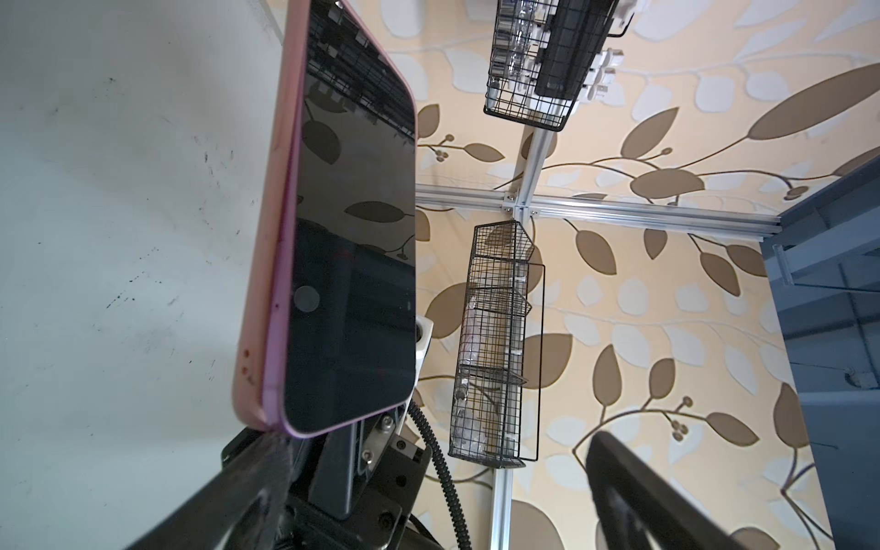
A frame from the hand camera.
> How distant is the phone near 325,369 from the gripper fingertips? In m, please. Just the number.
0.042
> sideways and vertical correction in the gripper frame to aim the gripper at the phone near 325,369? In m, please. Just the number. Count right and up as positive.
[-0.035, +0.020]
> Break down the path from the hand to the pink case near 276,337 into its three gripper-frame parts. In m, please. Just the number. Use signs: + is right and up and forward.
[-0.045, +0.035, +0.006]
